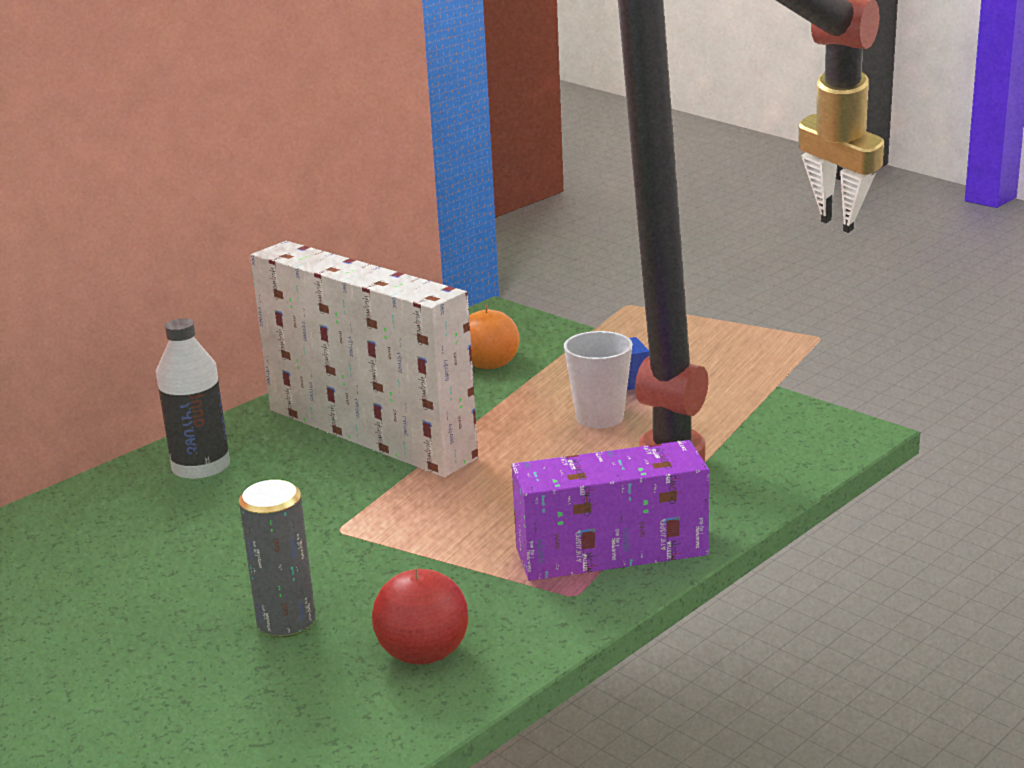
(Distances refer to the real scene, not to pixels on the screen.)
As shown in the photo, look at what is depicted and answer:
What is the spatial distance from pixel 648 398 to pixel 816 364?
77.16 inches

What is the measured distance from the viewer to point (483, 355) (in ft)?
5.913

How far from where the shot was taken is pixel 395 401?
1602 mm

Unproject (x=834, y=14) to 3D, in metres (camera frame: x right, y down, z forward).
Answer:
(0.337, -0.387, 1.585)

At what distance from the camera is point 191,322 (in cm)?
158.1

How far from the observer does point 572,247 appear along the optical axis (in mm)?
4189

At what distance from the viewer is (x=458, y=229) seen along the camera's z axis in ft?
12.067

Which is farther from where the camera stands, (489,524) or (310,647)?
(489,524)

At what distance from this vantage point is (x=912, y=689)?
91.93 inches

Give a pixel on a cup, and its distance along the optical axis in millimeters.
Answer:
(598, 376), 1644 millimeters

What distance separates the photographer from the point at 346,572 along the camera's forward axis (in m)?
1.435

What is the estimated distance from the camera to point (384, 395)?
1.611 meters

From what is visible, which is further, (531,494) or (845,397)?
(845,397)

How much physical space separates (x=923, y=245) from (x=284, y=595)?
3.096 m

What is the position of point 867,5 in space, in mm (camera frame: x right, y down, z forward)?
(379, -404, 1616)

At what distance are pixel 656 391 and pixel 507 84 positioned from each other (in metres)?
2.935

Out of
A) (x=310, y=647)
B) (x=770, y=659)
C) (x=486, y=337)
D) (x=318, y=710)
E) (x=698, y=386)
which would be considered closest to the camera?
(x=318, y=710)

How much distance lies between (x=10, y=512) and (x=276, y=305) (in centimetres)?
35.7

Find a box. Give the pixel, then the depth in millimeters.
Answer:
(611, 509), 1390 millimeters
